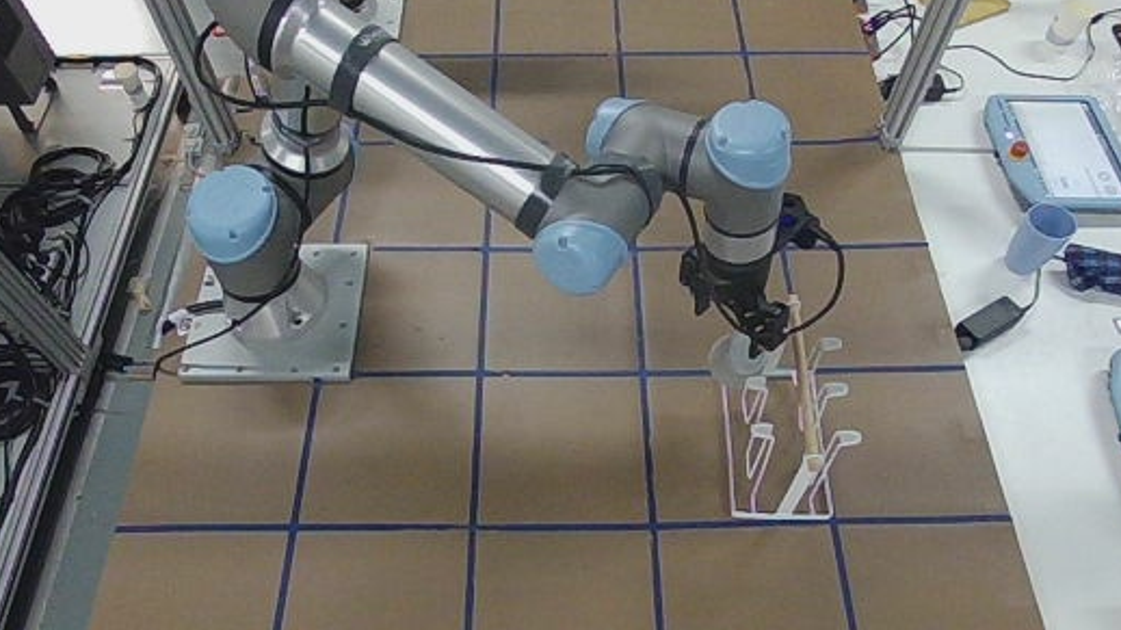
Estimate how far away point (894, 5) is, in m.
1.70
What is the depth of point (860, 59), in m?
1.52
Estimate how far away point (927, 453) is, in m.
1.11
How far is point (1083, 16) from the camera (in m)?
1.61
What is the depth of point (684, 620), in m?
1.00
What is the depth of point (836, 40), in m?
1.55
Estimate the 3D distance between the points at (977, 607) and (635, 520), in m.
0.44
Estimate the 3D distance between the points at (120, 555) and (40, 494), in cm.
99.8
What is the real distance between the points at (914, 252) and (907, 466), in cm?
39.3
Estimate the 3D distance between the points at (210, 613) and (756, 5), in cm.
148.7
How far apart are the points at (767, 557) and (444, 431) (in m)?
0.47
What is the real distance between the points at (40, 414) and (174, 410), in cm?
101.2
